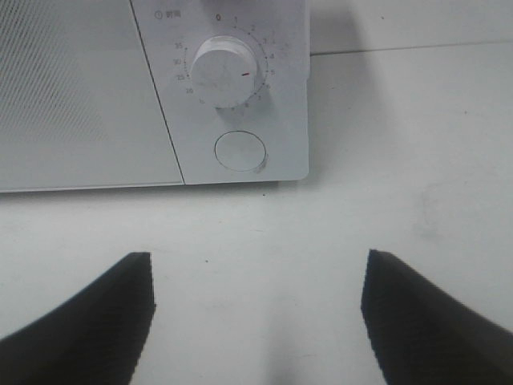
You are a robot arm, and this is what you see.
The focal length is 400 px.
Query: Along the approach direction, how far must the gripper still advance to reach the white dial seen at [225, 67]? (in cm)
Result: 12.4 centimetres
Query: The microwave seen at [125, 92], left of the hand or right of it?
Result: left
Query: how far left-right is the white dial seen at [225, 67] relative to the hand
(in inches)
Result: 0.6 inches left
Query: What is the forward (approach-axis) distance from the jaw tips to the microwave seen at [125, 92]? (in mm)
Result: 156 millimetres
